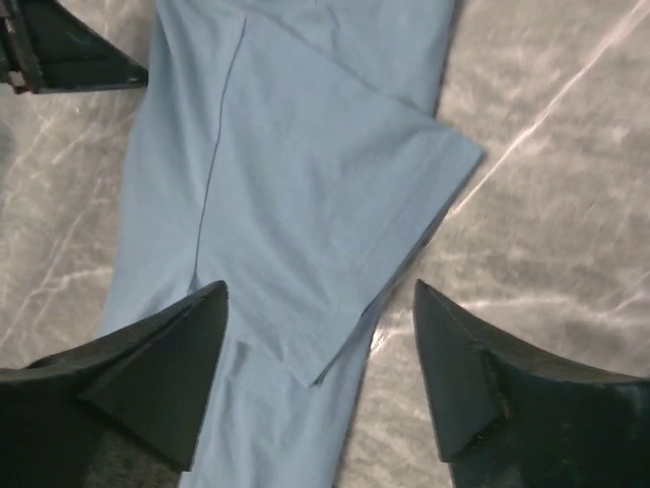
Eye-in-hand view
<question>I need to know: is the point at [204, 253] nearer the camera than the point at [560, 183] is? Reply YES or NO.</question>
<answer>NO</answer>
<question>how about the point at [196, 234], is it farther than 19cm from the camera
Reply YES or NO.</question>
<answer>YES</answer>
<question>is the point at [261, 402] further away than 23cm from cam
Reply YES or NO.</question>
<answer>YES</answer>
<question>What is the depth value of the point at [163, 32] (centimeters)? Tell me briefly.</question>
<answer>The depth is 34.7cm.</answer>
